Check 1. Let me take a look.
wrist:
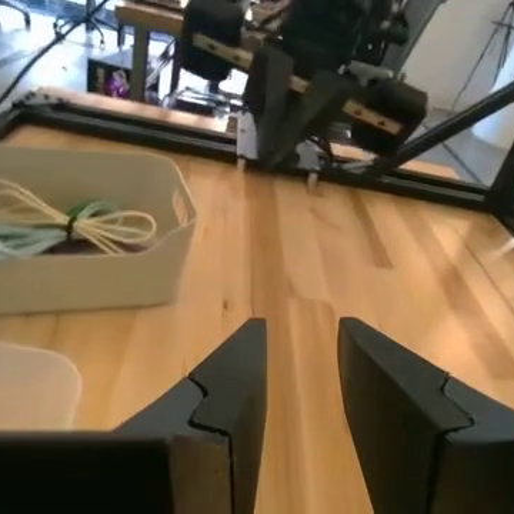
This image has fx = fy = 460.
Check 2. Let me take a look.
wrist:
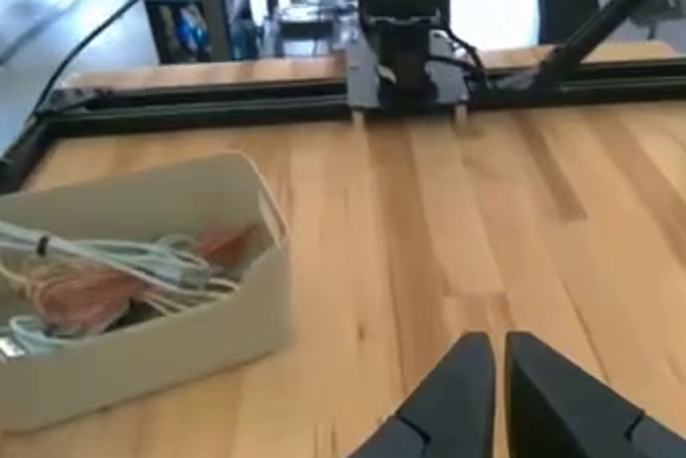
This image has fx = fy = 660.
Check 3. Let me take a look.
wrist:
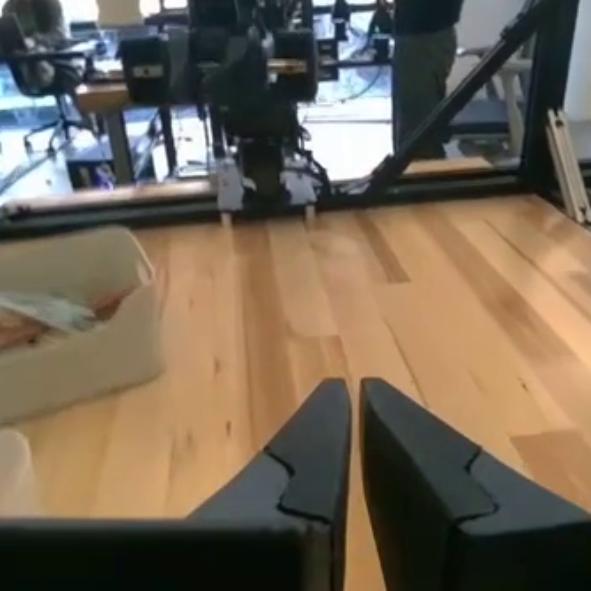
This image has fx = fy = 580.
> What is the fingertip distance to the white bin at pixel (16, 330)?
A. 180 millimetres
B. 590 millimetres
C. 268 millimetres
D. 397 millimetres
D
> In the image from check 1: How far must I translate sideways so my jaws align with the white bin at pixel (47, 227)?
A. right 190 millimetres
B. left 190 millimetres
B
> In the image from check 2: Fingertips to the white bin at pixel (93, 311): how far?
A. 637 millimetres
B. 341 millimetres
B
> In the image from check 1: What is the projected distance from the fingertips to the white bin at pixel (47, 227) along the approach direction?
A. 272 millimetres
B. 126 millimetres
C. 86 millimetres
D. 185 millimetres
A
